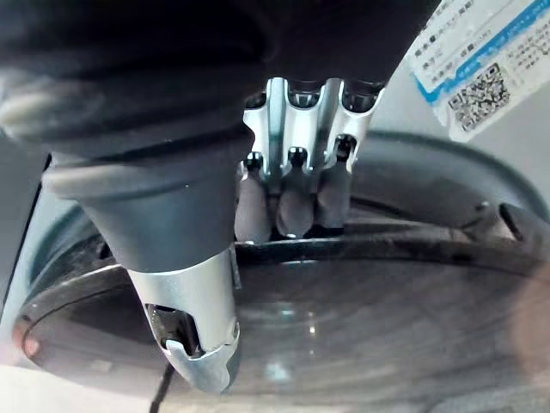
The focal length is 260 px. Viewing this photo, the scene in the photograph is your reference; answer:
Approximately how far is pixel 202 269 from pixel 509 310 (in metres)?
0.177

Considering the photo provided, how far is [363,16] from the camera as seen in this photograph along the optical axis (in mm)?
54

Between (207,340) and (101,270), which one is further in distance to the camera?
(101,270)

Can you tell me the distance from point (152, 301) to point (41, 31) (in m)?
0.055

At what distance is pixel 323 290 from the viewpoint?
13.8 centimetres

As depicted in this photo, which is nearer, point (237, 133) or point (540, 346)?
point (237, 133)

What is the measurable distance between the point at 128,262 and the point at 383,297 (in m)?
0.126

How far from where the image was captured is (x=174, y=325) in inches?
2.65

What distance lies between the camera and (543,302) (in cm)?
13.8

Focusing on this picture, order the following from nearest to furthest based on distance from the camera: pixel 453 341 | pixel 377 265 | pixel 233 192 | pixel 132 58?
pixel 132 58 → pixel 233 192 → pixel 377 265 → pixel 453 341

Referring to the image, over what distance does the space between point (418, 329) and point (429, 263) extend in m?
0.064

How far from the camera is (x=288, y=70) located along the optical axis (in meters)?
0.062

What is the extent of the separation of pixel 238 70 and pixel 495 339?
0.735 feet

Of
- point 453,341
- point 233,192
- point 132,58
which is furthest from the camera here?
point 453,341

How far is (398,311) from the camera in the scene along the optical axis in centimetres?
14.7

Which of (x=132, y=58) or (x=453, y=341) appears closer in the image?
(x=132, y=58)

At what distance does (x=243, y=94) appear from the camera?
0.177 ft

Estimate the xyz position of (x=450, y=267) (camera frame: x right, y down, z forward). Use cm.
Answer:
(8.7, 2.5, 12.4)

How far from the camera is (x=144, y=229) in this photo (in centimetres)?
5.6

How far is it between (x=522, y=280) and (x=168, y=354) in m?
0.166

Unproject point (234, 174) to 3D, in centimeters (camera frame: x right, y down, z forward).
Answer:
(-0.8, -1.0, 6.0)

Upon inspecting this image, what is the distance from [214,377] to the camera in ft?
0.269

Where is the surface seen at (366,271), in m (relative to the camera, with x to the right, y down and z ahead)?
(0.048, 0.027, 0.126)
